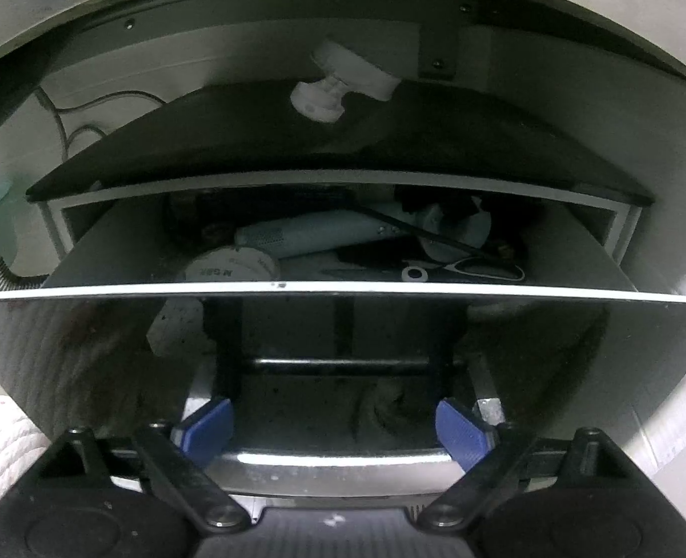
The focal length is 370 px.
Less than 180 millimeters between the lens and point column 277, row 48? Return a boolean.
False
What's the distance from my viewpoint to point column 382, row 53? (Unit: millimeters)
461 millimeters.
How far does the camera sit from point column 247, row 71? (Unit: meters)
That's 0.467 meters.
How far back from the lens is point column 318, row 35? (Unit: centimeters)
44.0 centimeters from the camera.
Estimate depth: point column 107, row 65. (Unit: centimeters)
Roughly 42.4 centimeters.
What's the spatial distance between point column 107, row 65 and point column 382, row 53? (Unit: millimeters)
It's about 416 millimeters.
